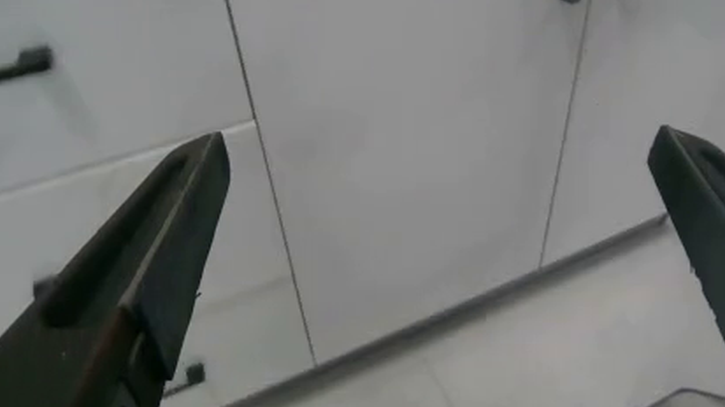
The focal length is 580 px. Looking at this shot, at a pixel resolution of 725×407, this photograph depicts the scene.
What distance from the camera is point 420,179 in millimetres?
702

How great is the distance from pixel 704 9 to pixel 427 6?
0.451 m

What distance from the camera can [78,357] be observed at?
0.080 m

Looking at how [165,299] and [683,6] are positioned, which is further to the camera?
[683,6]

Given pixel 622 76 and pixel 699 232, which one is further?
pixel 622 76

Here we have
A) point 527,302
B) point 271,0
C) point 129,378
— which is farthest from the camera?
point 527,302

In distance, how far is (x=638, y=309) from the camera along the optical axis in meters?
0.985

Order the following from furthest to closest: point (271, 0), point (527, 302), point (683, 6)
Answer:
point (527, 302) > point (683, 6) > point (271, 0)

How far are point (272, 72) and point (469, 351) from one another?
601 mm

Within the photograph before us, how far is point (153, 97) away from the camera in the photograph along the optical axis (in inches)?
19.58

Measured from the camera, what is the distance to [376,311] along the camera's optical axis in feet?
2.751

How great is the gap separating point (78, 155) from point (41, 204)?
0.058m

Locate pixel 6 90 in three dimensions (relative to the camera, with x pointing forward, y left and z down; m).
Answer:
(0.447, 0.270, -0.087)

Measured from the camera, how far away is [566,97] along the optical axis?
72.4 cm

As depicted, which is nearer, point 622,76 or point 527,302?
point 622,76

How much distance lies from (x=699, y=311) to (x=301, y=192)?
0.772 metres

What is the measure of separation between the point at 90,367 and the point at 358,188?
0.590m

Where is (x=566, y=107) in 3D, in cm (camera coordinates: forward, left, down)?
(73.7, -26.9, -12.7)

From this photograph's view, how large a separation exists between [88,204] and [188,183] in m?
0.475

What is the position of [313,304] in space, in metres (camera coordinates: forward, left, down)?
(0.766, 0.064, 0.131)

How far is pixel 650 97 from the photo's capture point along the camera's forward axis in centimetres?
80.8

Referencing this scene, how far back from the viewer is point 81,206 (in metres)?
0.535

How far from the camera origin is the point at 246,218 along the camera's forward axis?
2.050ft
